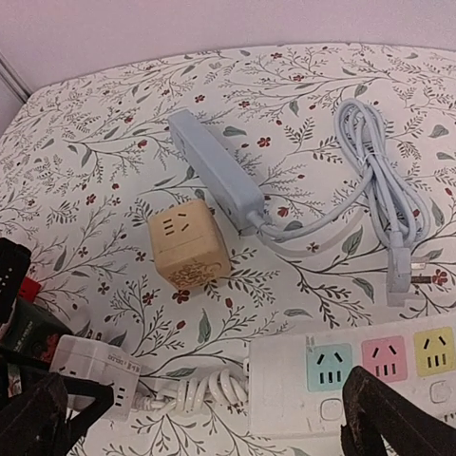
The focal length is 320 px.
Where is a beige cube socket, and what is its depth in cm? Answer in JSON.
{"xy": [190, 251], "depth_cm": 26.1}
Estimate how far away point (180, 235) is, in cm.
27.2
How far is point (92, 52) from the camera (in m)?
0.58
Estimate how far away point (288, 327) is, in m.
0.26
